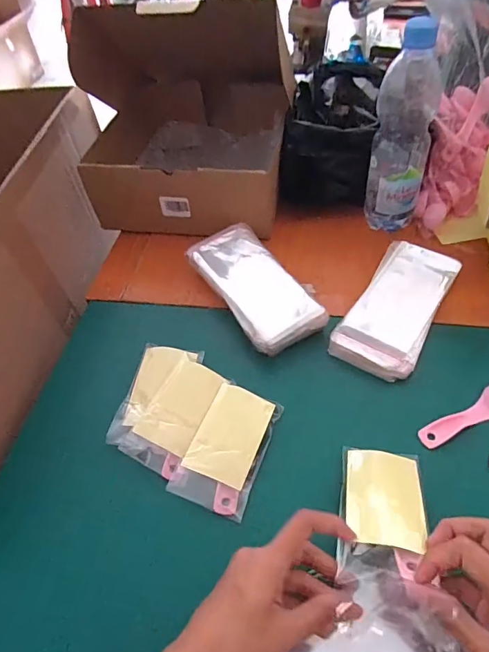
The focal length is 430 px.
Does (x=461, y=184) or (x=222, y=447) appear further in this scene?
(x=461, y=184)

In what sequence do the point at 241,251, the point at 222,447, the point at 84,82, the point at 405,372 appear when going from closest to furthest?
the point at 222,447 < the point at 405,372 < the point at 241,251 < the point at 84,82

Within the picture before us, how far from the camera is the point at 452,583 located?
1.006 ft

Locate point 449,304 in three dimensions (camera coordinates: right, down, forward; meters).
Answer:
(0.244, -0.025, 0.509)

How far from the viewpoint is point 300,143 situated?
585 millimetres

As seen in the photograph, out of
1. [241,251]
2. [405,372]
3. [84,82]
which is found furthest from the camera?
[84,82]

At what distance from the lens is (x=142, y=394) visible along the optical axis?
0.444 meters

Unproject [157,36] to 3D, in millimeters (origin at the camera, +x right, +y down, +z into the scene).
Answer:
(-122, -409, 615)

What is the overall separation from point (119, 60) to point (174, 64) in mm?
87

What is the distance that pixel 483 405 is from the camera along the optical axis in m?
0.412

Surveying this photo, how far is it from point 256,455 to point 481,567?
19.3 cm

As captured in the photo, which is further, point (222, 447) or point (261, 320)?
point (261, 320)

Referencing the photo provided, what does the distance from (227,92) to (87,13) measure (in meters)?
0.230

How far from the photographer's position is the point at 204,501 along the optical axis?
0.375 metres

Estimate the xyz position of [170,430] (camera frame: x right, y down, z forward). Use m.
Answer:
(-0.070, 0.099, 0.406)

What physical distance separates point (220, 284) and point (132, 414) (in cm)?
17.7

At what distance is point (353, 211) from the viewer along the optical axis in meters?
0.615

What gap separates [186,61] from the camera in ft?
2.152

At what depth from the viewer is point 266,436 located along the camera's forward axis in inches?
16.04

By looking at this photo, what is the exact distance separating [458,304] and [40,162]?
1.745ft

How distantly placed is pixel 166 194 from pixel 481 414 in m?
0.451

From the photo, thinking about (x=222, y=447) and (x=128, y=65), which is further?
(x=128, y=65)

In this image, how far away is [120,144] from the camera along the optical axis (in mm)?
677
